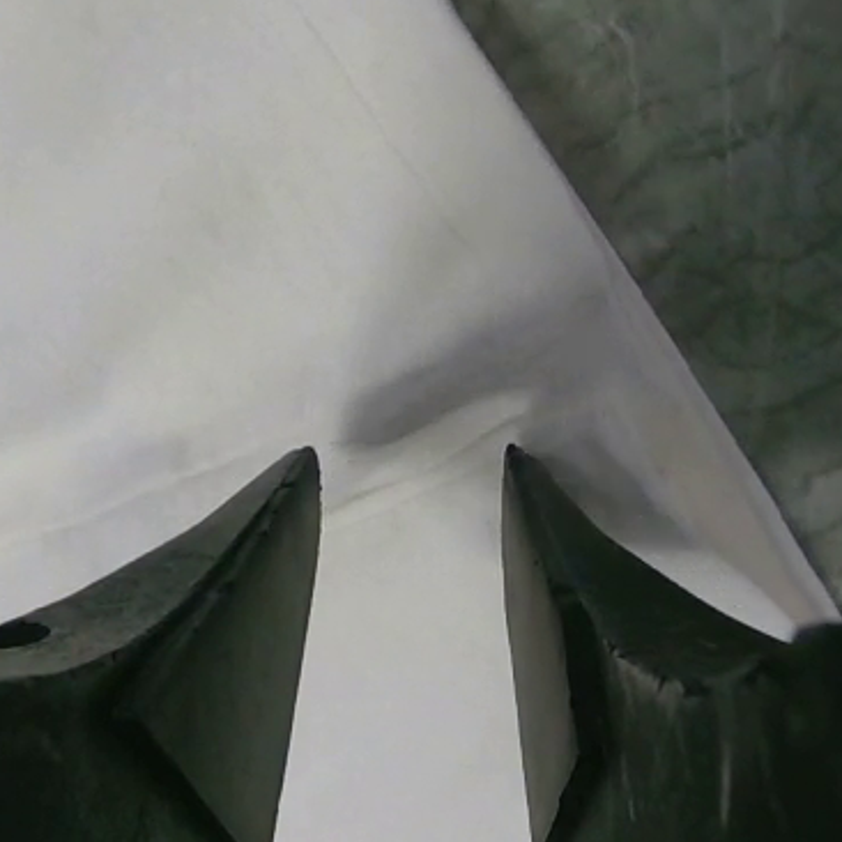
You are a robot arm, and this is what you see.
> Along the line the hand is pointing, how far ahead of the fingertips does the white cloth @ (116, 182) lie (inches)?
Roughly 1.9 in.
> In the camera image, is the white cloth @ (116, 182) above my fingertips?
Yes.
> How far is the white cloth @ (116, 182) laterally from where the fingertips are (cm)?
Should be 5.4 cm left.
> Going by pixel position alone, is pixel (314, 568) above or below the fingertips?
In the image, pixel (314, 568) is below the fingertips.
